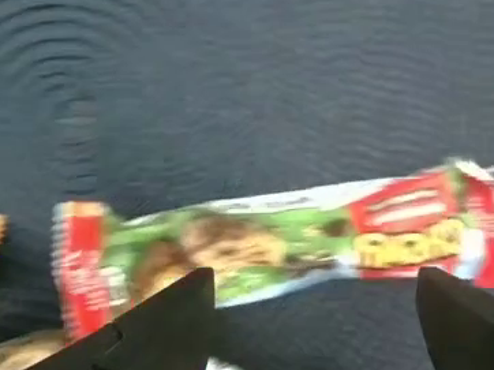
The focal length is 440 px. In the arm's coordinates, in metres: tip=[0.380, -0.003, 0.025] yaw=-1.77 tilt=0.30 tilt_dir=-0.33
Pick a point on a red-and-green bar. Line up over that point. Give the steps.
Red-and-green bar: pixel (287, 246)
Where the gripper would land: (308, 270)
Gap right in the image ≈ -0.006 m
Gap up in the image ≈ 0.007 m
Image right, in the arm's axes = (cos(yaw), sin(yaw)) = (cos(-1.77), sin(-1.77)) = (-0.198, -0.980)
Image up, in the arm's axes = (-sin(yaw), cos(yaw)) = (0.980, -0.198)
Move = gap right × image right + gap up × image up = -0.006 × (-0.198, -0.980) + 0.007 × (0.980, -0.198) = (0.008, 0.004) m
New position = tip + move = (0.380, -0.003) + (0.008, 0.004) = (0.388, 0.001) m
Distance to move = √(0.008² + 0.004²) = 0.009 m
Already lined up (within 0.02 m)? 0.009 < 0.02, so yes
